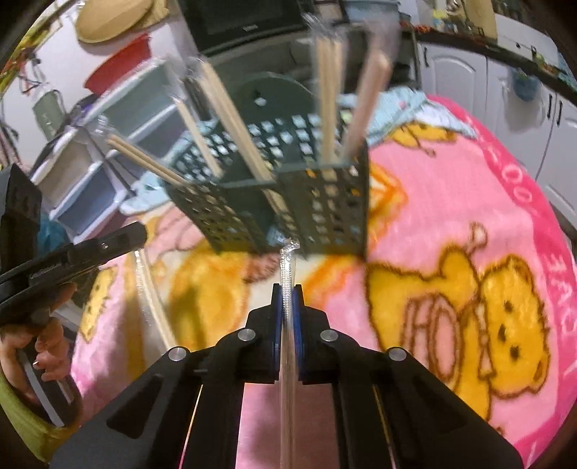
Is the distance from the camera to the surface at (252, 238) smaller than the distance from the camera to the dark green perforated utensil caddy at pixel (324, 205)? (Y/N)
N.
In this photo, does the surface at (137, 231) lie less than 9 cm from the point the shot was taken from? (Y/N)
N.
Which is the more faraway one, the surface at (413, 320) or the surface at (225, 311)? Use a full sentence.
Seen from the camera, of the surface at (413, 320) and the surface at (225, 311) the further one is the surface at (225, 311).
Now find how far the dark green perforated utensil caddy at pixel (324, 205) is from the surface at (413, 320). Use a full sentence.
From the surface at (413, 320) to the dark green perforated utensil caddy at pixel (324, 205) it is 11.9 cm.
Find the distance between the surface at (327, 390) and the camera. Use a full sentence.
The surface at (327, 390) appears at a camera distance of 13.8 cm.
